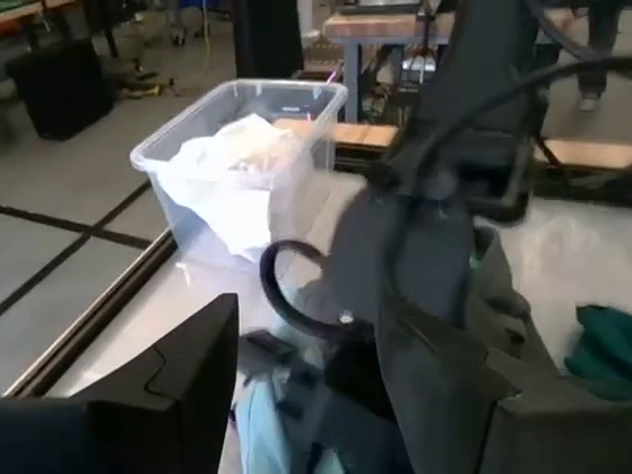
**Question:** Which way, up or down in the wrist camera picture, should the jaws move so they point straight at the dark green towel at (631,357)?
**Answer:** down

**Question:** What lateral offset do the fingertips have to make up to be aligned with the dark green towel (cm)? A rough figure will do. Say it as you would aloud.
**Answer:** right by twenty-seven centimetres

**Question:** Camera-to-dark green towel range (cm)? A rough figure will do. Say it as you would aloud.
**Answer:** thirty-three centimetres

